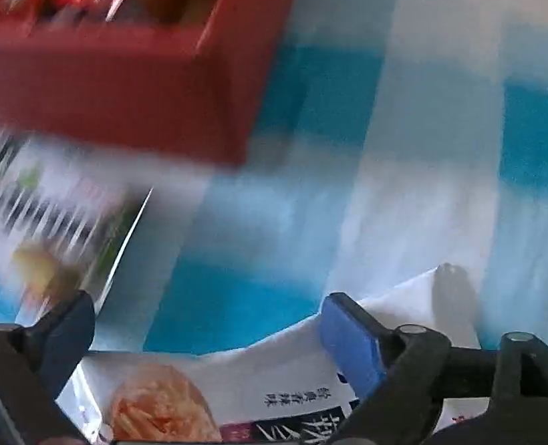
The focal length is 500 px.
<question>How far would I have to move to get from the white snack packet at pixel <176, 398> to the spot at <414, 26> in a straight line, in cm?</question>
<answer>The distance from the white snack packet at pixel <176, 398> to the spot at <414, 26> is 19.0 centimetres.</answer>
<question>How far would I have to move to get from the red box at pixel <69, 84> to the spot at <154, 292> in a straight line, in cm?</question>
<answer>The distance from the red box at pixel <69, 84> to the spot at <154, 292> is 8.0 centimetres.</answer>
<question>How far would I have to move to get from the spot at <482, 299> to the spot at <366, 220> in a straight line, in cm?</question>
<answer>The distance from the spot at <482, 299> to the spot at <366, 220> is 5.2 centimetres.</answer>
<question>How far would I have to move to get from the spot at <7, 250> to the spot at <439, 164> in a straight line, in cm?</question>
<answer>The distance from the spot at <7, 250> to the spot at <439, 164> is 16.9 centimetres.</answer>
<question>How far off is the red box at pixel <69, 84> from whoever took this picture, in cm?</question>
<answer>The distance from the camera to the red box at pixel <69, 84> is 15.4 centimetres.</answer>
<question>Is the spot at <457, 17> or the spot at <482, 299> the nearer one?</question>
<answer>Between the spot at <457, 17> and the spot at <482, 299>, the one that comes first in depth is the spot at <482, 299>.</answer>
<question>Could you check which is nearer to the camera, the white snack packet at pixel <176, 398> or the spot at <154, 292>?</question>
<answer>Of the spot at <154, 292> and the white snack packet at pixel <176, 398>, the one nearer the lens is the white snack packet at pixel <176, 398>.</answer>
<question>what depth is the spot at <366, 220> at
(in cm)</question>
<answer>By my estimate, the spot at <366, 220> is 18.0 centimetres from the camera.</answer>
